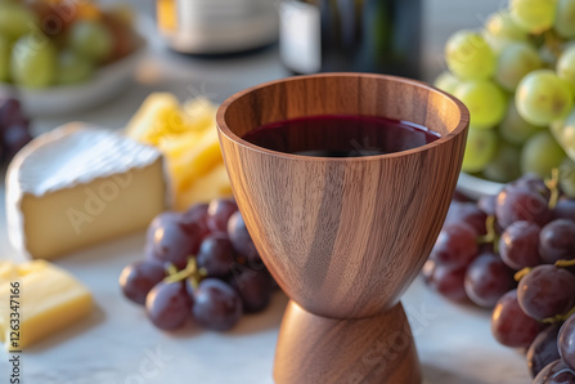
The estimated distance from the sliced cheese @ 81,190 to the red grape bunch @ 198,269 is 3.1 inches.
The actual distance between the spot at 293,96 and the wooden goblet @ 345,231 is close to 2.6 inches.
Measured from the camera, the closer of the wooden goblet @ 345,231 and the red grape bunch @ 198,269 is the wooden goblet.
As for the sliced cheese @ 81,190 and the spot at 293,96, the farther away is the sliced cheese @ 81,190.
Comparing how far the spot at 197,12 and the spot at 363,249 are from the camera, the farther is the spot at 197,12.
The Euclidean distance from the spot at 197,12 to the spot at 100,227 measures 7.6 inches.
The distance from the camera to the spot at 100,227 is 22.3 inches.
